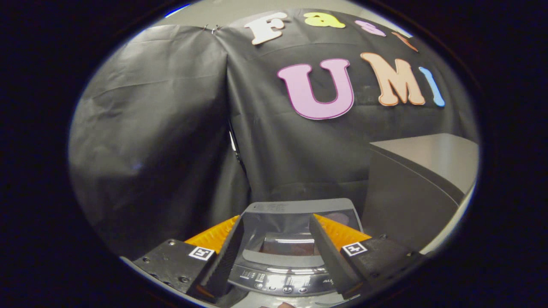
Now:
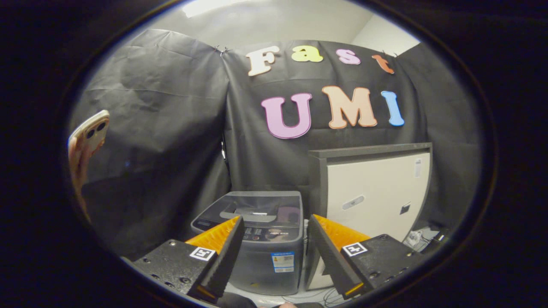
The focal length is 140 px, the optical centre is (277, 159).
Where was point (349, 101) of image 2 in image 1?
[394, 72]
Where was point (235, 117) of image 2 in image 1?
[243, 97]
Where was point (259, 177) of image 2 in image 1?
[287, 173]
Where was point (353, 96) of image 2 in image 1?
[397, 67]
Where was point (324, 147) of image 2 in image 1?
[373, 131]
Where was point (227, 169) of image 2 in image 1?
[242, 169]
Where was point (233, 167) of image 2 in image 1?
[249, 165]
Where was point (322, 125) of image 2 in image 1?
[368, 101]
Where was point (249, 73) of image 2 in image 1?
[253, 42]
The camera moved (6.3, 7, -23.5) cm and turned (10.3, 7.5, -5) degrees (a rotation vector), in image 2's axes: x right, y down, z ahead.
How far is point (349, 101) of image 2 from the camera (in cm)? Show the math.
In image 1: (394, 72)
Lens distortion: too large to triangulate
Depth by eye ≈ 66.6 cm
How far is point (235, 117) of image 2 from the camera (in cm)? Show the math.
In image 1: (243, 97)
Lens distortion: too large to triangulate
Depth by eye ≈ 78.0 cm
